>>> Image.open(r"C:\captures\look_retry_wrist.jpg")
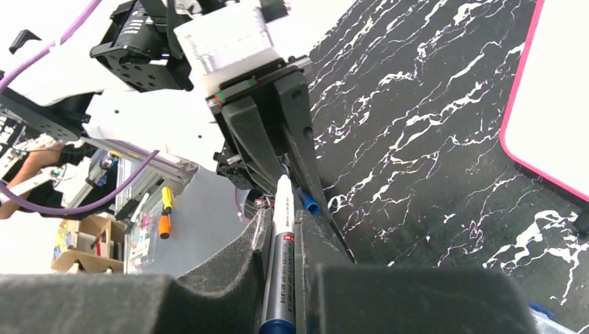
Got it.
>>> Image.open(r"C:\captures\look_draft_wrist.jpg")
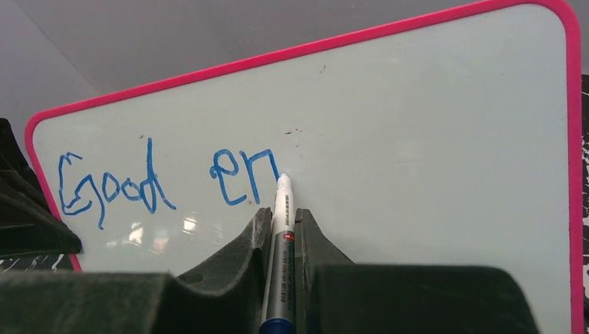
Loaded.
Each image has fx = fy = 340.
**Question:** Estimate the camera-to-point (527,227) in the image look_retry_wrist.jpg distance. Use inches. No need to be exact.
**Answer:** 13

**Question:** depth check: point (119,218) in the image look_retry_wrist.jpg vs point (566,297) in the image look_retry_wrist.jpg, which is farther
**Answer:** point (119,218) in the image look_retry_wrist.jpg

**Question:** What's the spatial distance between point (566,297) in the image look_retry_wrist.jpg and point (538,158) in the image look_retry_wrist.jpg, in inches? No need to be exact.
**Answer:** 5

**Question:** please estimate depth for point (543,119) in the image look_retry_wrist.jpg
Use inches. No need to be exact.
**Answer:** 12

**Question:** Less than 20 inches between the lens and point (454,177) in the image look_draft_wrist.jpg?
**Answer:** yes

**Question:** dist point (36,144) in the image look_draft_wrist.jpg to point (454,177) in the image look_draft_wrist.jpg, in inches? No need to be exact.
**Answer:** 11

